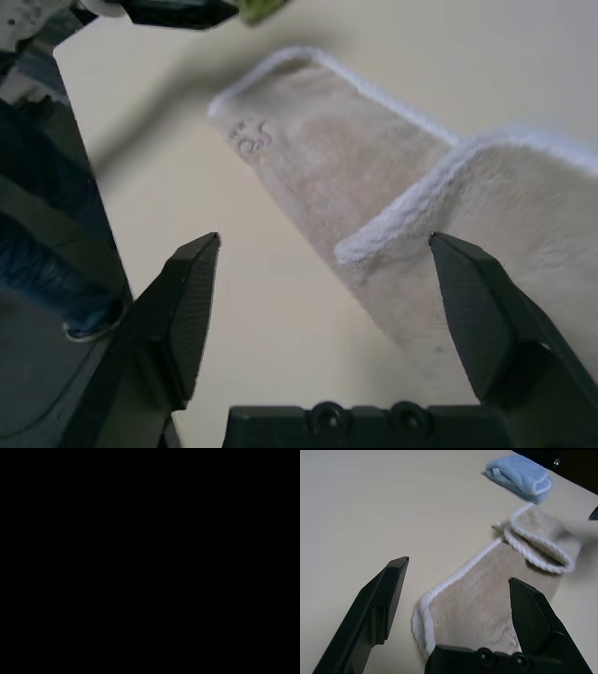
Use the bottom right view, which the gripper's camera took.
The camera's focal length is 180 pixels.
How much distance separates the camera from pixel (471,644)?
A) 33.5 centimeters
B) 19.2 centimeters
B) 19.2 centimeters
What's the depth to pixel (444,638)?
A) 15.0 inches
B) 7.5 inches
B) 7.5 inches
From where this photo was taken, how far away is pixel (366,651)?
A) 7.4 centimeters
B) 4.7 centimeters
A) 7.4 centimeters
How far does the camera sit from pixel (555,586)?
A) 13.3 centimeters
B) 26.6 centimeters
B) 26.6 centimeters
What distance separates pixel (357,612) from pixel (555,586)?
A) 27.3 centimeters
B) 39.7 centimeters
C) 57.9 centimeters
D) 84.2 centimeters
A) 27.3 centimeters
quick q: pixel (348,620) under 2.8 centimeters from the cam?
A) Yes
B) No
B) No
